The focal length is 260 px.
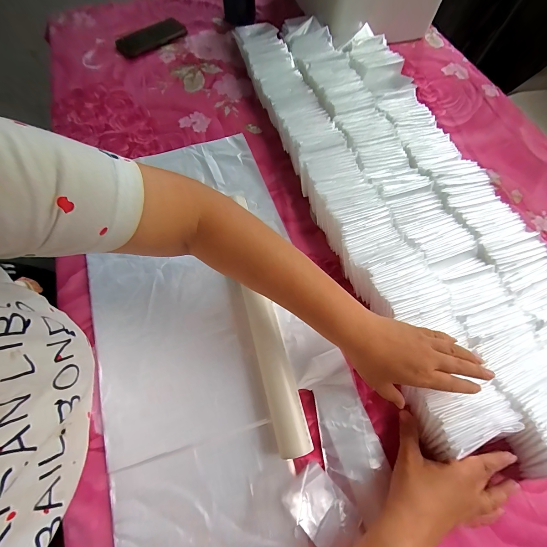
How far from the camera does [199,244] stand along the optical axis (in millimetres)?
227

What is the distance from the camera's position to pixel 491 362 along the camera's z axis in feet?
1.037

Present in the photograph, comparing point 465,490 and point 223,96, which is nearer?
point 465,490

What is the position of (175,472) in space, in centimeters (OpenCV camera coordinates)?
(-11.4, 23.1, 30.3)

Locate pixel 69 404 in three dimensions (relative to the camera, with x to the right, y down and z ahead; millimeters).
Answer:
(-180, 116, 230)

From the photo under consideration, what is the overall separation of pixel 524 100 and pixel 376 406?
1116 millimetres

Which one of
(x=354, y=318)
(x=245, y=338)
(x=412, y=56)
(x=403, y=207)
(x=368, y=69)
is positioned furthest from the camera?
(x=412, y=56)

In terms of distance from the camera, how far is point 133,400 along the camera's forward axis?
0.335 metres

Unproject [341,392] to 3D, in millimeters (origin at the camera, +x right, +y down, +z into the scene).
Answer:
(86, 152, 336)

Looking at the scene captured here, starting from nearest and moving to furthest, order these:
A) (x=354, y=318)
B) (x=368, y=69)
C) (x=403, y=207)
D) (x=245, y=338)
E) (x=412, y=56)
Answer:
(x=354, y=318) → (x=245, y=338) → (x=403, y=207) → (x=368, y=69) → (x=412, y=56)

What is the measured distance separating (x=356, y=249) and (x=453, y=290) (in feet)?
0.449

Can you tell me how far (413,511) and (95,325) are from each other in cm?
42.7

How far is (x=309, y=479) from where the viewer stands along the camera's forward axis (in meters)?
0.298

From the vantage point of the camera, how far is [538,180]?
484 mm

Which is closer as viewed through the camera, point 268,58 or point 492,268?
point 492,268

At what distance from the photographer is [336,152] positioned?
0.446m

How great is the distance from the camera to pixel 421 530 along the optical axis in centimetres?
24.3

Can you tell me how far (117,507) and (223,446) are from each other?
0.125 meters

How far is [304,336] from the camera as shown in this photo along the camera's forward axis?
0.370m

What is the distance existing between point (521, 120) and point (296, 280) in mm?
656

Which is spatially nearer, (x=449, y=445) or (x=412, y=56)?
(x=449, y=445)

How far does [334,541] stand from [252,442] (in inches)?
4.93

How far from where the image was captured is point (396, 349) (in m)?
0.262
